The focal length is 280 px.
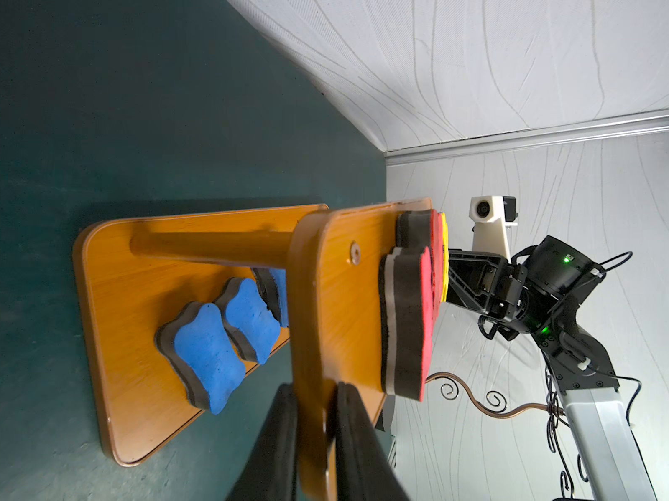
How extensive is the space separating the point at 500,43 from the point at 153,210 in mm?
403

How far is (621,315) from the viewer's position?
0.614m

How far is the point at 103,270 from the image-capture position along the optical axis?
14.4cm

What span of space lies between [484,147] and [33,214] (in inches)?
28.61

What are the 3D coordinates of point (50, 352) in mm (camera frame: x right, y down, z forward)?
(-138, 46, 129)

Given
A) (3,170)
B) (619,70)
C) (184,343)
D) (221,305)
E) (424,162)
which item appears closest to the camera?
(3,170)

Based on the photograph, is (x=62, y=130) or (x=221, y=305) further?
(x=221, y=305)

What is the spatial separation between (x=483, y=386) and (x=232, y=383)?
694 mm

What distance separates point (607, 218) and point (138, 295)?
0.808 meters

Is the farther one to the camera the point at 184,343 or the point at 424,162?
the point at 424,162

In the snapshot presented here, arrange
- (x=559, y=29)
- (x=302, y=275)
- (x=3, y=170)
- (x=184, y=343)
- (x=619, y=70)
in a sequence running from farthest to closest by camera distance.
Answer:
(x=619, y=70)
(x=559, y=29)
(x=184, y=343)
(x=3, y=170)
(x=302, y=275)

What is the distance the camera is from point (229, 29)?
231 millimetres

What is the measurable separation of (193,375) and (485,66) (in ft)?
1.506

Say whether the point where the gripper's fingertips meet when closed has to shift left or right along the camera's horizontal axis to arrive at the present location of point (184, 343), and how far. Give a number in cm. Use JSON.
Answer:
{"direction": "left", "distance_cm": 8.7}

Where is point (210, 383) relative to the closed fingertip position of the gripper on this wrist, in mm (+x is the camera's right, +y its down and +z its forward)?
(-75, 33, 83)

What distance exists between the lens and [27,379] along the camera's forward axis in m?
0.123

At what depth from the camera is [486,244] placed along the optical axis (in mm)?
365

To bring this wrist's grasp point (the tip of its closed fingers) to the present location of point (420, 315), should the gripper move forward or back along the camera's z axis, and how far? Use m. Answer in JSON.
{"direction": "forward", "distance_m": 0.018}

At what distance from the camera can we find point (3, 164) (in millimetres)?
113

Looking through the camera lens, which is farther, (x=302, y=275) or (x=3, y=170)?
(x=3, y=170)

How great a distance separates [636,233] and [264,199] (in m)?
0.740

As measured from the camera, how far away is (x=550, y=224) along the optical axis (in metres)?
0.636

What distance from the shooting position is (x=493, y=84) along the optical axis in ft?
1.362

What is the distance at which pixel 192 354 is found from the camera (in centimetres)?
17.2

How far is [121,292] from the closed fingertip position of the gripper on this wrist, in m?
0.131

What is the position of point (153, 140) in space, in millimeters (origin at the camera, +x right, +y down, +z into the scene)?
(-117, -67, 173)

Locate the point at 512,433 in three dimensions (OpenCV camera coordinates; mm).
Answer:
(410, 397, 687)
